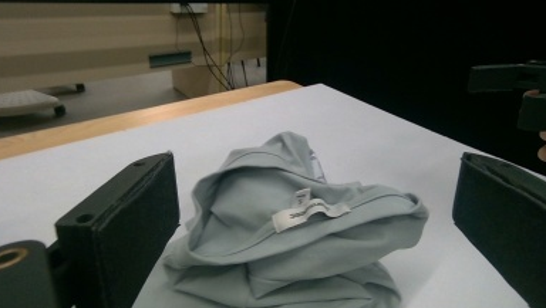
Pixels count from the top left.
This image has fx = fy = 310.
- closer to camera (pixel column 381, row 250 vs pixel column 130, row 100): pixel column 381, row 250
- pixel column 361, row 80 z-depth: 0.963 m
- range to pixel column 46, row 138: 0.423 m
- distance from camera to pixel column 219, row 23: 1.465 m
- pixel column 206, row 47 range from camera: 1.520 m
- measured depth of pixel column 374, row 84: 0.927 m
- distance from pixel column 219, row 23 to pixel column 381, row 250: 1.482 m
